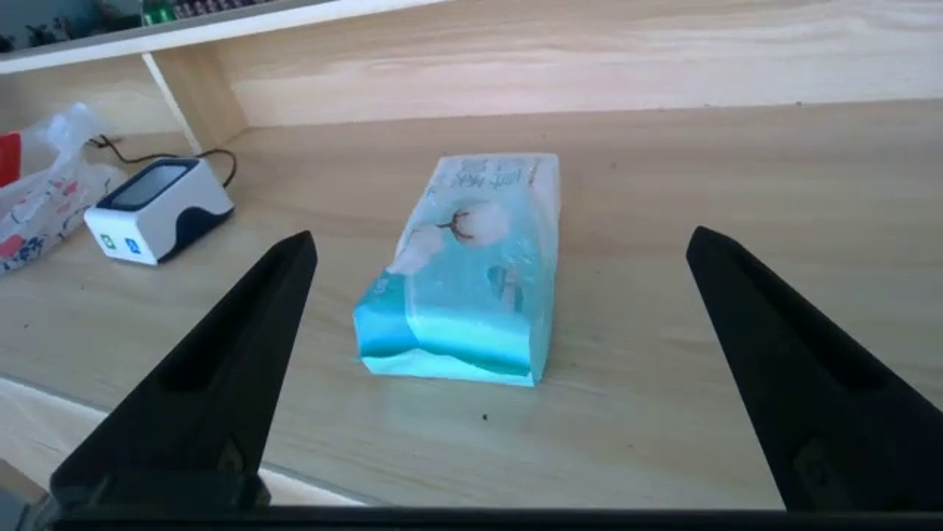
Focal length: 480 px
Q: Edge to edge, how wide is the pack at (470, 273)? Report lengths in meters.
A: About 0.103 meters, judging by the image.
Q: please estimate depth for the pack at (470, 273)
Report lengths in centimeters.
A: Close to 28.7 centimeters.
